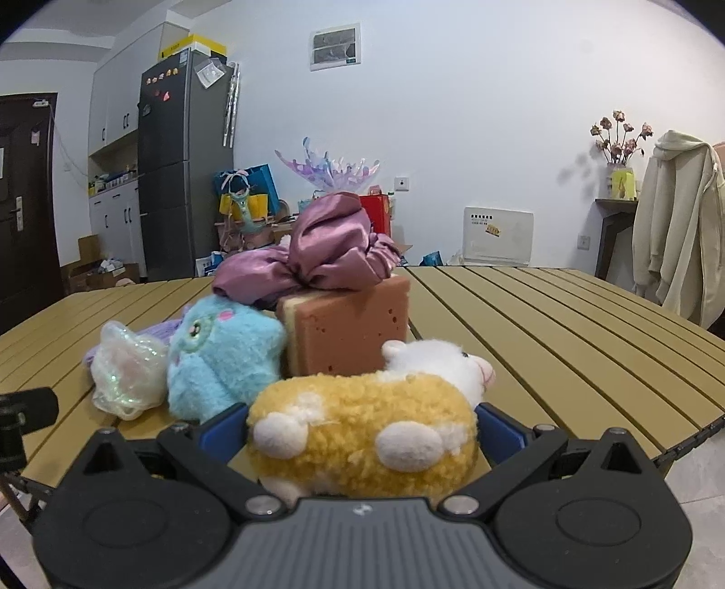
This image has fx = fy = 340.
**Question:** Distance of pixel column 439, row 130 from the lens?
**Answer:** The distance from the camera to pixel column 439, row 130 comes out to 178.4 cm.

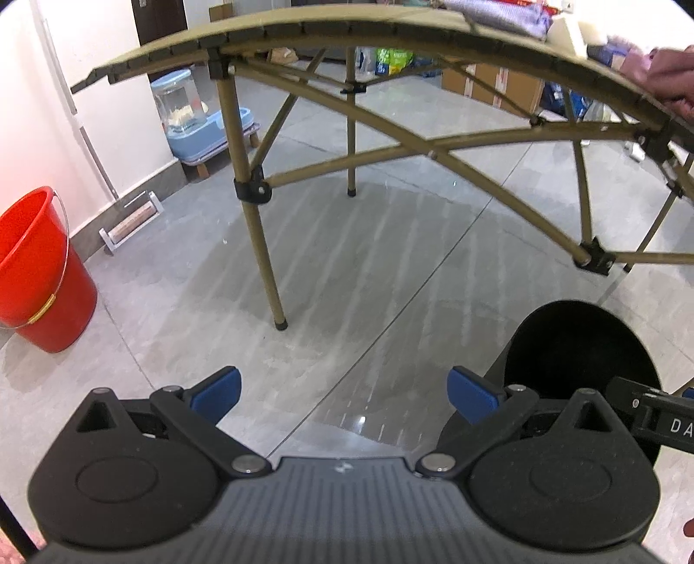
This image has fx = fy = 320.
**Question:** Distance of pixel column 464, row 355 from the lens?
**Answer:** The distance from the camera to pixel column 464, row 355 comes out to 55.3 cm.

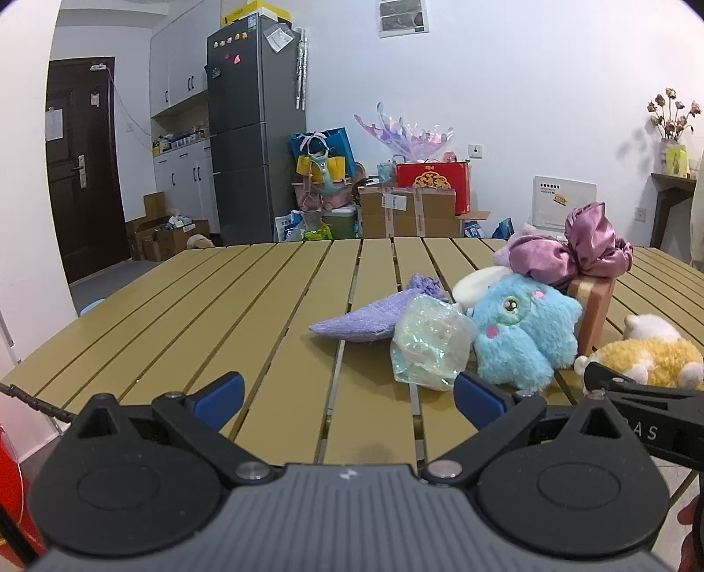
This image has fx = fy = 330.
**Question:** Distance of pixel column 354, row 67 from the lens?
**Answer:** The distance from the camera to pixel column 354, row 67 comes out to 197.5 cm.

